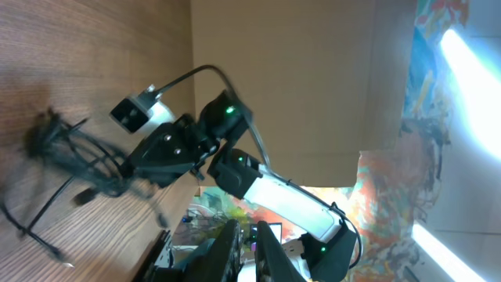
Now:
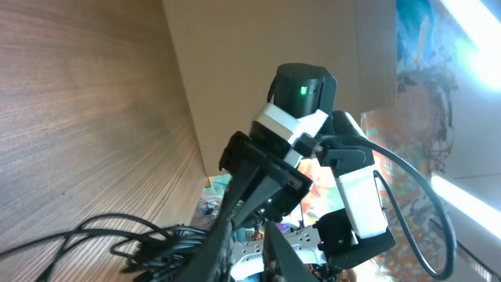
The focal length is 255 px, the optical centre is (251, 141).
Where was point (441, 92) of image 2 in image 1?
[434, 143]
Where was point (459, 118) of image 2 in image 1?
[448, 172]
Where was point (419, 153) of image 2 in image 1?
[404, 199]
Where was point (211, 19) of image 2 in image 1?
[234, 35]
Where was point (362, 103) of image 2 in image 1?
[361, 141]
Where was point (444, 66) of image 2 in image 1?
[440, 120]
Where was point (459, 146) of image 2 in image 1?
[444, 199]
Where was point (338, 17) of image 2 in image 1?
[354, 57]
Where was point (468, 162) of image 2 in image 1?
[450, 216]
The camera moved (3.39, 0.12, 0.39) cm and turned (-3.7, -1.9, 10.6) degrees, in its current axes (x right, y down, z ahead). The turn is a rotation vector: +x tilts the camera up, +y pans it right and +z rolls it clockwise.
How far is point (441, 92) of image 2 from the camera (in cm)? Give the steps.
In image 1: (434, 143)
Lens distortion: small
With the camera's turn undone = (434, 143) rotated by (3.7, 1.9, -10.6) degrees = (444, 91)
Shift in x = 444 − 441 = 3 px, too small to triangulate
Estimated depth ≈ 239.9 cm
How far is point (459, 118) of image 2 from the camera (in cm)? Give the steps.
In image 1: (448, 172)
Lens distortion: small
With the camera's turn undone = (448, 172) rotated by (3.7, 1.9, -10.6) degrees = (462, 118)
Shift in x = 462 − 459 = 3 px, too small to triangulate
Estimated depth ≈ 246.9 cm
